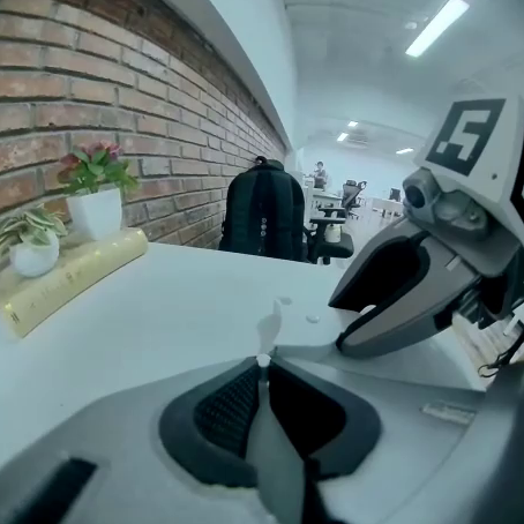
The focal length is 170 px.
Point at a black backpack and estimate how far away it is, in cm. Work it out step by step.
Position in the image: (264, 221)
Endpoints: (226, 202), (304, 213)
Apparent size = sqrt((304 - 226)**2 + (213 - 202)**2) = 79 px
Actual size ~ 30.6 cm
Depth = focal length * actual size / apparent size = 170 * 30.6 / 79 = 65.8 cm
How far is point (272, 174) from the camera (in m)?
0.60
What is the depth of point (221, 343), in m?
0.13
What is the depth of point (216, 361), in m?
0.12
